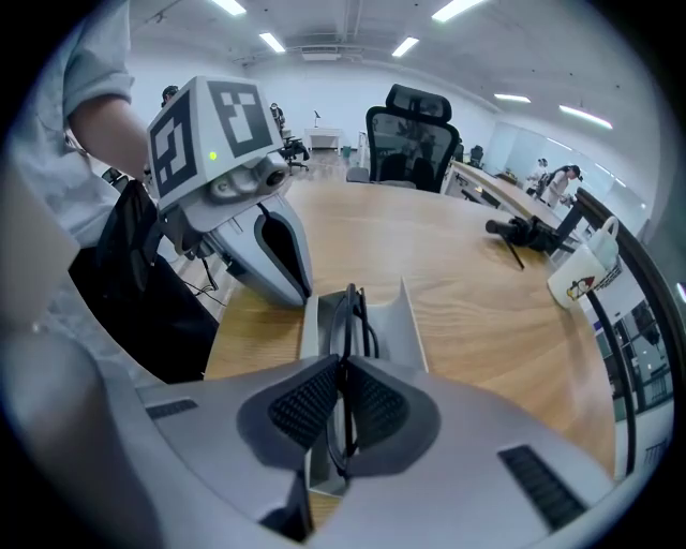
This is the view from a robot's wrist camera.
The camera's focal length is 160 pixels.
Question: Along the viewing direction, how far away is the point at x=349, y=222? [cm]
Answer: 28.8 cm.

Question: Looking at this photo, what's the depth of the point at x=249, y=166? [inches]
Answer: 3.9 in.

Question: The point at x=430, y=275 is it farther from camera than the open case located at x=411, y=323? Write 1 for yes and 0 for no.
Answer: 1

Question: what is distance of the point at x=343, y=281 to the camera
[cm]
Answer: 20.1 cm.

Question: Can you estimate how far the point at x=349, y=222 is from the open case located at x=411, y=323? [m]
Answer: 0.202 m.

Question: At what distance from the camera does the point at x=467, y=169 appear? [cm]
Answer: 98.8 cm.

